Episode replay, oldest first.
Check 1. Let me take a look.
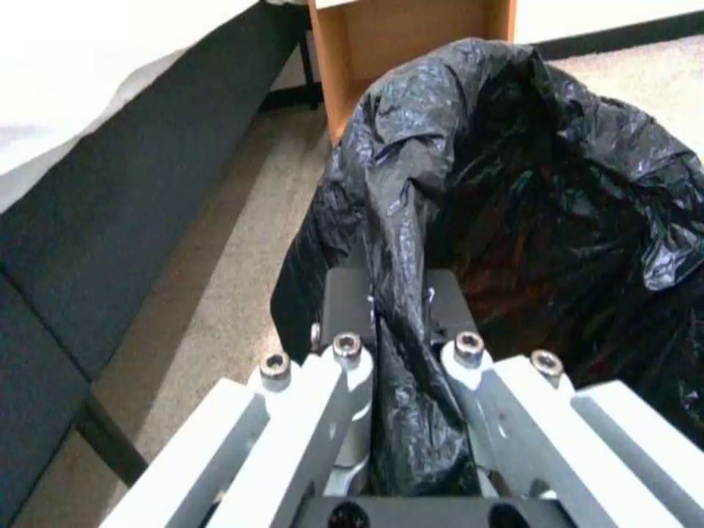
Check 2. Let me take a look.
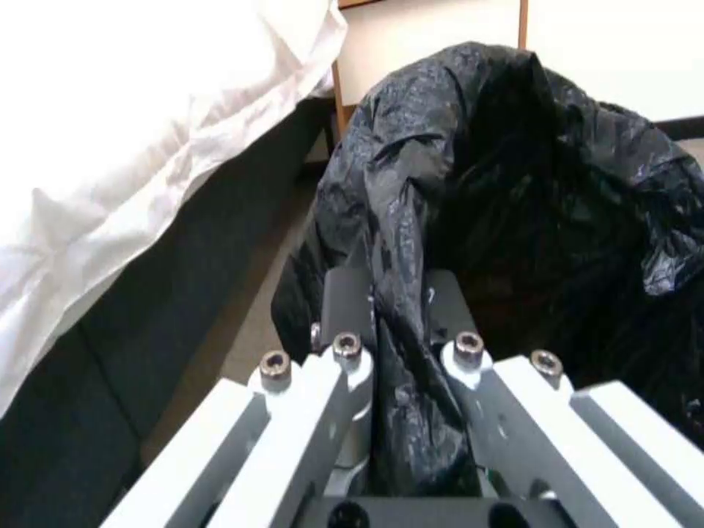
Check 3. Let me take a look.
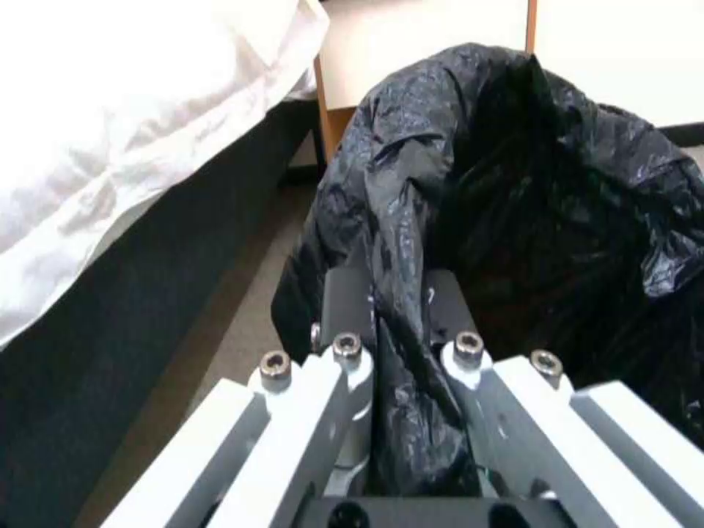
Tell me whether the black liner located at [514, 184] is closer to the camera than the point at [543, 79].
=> nope
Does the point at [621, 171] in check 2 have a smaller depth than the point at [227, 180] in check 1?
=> yep
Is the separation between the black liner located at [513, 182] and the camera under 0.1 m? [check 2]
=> nope
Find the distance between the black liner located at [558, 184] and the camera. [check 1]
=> ~0.178 m
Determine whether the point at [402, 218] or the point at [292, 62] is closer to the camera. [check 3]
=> the point at [402, 218]
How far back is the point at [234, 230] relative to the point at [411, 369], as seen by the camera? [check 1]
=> ~0.693 m
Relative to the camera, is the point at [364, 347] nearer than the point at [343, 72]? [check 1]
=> yep
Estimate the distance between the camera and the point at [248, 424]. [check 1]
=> ~0.086 m
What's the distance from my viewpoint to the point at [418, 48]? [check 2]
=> ~0.715 m
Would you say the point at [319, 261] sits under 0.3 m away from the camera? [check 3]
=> yep
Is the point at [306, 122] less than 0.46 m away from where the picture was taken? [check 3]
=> nope
